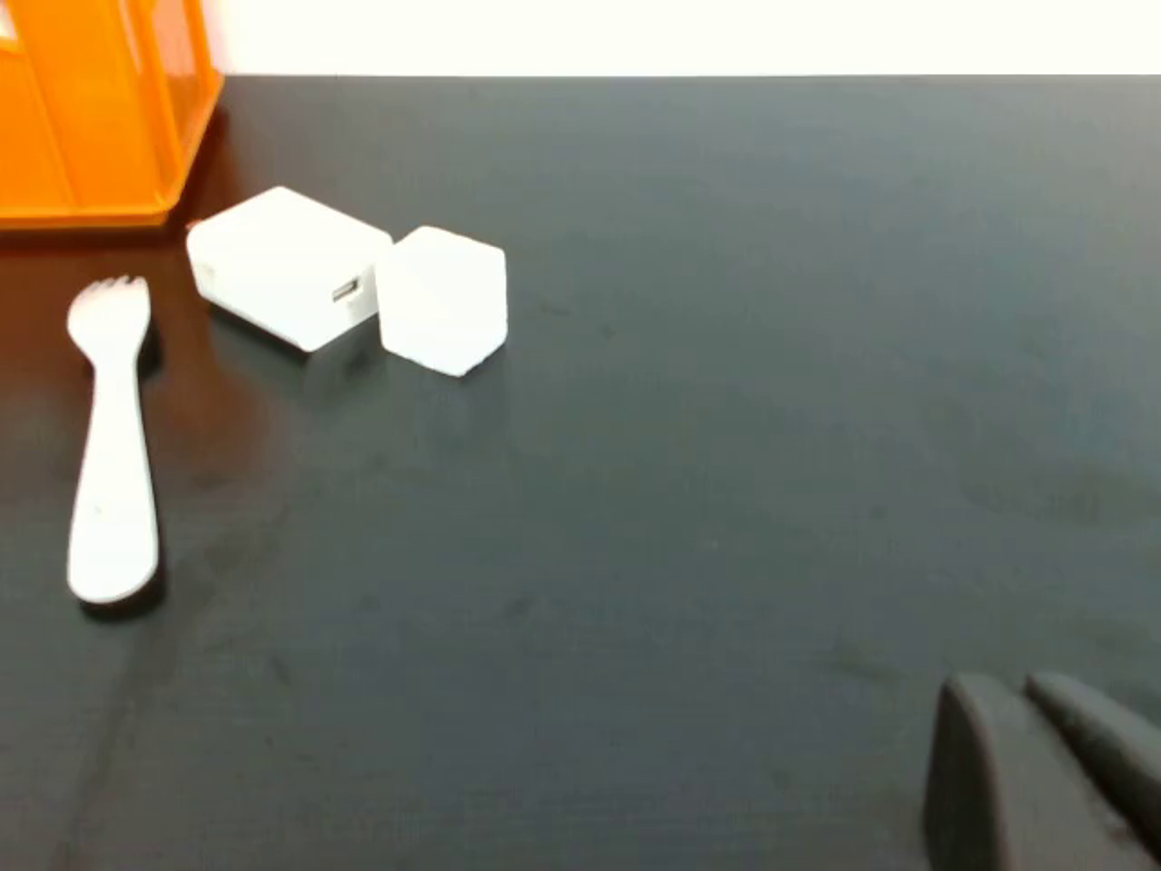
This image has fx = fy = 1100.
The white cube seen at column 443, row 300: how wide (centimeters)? Maybe 4.2 centimeters.
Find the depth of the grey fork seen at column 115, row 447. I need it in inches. Depth: 12.7 inches.
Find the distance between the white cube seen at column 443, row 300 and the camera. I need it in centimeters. I'd estimate 34.9 centimeters.
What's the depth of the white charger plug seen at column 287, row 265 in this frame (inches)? It's about 14.3 inches away.
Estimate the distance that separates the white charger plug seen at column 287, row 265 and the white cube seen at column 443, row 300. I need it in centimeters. About 5.7 centimeters, straight-line.
